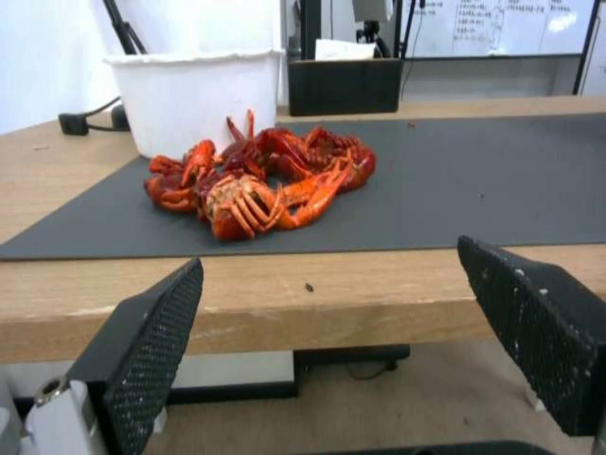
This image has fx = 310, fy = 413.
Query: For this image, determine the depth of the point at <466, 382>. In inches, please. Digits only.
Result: 43.5
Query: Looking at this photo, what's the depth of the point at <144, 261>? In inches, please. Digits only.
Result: 7.7
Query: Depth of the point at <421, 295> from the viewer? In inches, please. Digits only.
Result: 6.4
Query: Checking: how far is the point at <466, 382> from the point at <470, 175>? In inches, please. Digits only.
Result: 39.9
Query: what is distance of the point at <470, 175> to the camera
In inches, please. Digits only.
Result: 12.0
